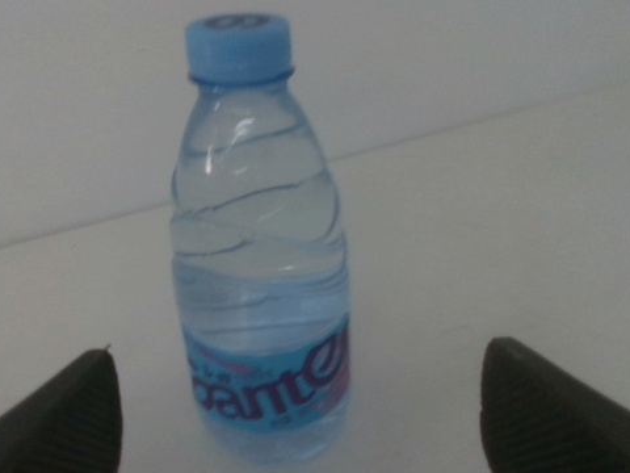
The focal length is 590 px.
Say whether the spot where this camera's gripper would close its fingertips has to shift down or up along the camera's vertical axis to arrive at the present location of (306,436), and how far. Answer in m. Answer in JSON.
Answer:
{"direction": "down", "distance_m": 0.053}

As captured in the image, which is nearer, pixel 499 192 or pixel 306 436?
pixel 306 436

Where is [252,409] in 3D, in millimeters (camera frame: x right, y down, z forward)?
(-23, 63, 216)

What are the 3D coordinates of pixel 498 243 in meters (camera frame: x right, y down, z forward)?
(0.119, 0.005, 0.397)

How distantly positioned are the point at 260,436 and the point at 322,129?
0.292m

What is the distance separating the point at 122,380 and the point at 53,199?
157 mm

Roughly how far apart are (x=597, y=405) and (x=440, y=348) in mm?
224

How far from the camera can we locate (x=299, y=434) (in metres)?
0.248

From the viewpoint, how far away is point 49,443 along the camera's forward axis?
3.37 inches

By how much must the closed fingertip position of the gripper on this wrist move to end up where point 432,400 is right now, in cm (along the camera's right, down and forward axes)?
(5.8, 4.5, 16.3)

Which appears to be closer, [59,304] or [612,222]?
[59,304]

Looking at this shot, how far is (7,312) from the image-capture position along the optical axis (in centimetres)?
34.8

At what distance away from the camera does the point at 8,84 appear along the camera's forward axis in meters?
0.349

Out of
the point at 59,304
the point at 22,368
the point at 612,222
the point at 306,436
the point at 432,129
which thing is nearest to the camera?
the point at 306,436

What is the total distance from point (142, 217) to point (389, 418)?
0.247 meters

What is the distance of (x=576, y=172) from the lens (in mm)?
478

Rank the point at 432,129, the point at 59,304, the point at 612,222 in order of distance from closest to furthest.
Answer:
the point at 59,304 < the point at 612,222 < the point at 432,129

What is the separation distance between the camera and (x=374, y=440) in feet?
0.865

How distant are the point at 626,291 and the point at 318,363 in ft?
0.710

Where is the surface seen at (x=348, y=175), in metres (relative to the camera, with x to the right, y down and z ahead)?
(0.028, -0.051, 0.497)

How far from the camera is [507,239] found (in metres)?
0.401

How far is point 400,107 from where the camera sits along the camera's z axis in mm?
501

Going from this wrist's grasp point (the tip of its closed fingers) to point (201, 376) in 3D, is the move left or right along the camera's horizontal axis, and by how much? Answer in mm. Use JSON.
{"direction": "left", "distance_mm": 38}

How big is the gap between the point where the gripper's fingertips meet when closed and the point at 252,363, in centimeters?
8.9

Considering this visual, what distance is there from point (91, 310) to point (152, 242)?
0.254ft

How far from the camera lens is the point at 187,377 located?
0.306m

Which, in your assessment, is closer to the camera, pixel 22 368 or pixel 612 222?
pixel 22 368
